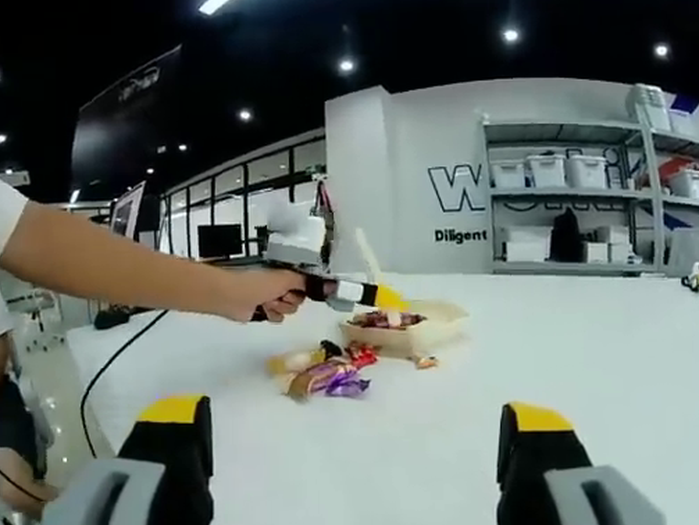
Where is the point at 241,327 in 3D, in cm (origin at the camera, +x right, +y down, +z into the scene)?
(-20.2, 12.0, 51.1)

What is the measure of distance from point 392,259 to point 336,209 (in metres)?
0.753

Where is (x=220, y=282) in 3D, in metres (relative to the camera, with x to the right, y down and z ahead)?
(-0.138, 0.021, 0.291)

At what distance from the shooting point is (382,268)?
2755 mm

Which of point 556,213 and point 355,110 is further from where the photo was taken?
point 355,110

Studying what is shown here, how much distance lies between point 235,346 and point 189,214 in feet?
18.267

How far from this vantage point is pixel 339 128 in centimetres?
282.5

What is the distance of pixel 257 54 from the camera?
7.498 ft

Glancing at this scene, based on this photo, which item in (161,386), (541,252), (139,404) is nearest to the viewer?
(139,404)

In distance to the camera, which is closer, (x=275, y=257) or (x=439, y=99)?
(x=275, y=257)

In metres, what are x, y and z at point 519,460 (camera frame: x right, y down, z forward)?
(0.048, 0.056, 0.058)

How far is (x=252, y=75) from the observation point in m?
2.630

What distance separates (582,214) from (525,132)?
36.28 inches

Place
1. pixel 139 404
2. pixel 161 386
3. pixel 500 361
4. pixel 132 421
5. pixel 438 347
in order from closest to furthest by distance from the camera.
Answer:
pixel 132 421
pixel 139 404
pixel 161 386
pixel 500 361
pixel 438 347

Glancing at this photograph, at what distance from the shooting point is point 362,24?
1940mm

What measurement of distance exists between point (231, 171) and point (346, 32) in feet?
10.518

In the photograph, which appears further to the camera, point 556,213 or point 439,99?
point 439,99

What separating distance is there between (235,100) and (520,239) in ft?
11.394

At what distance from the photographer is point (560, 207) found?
211.4 cm

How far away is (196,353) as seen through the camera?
0.369 metres

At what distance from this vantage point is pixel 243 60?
91.82 inches

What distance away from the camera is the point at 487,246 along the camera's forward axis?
2.514 metres

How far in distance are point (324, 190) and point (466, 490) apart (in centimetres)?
284.4
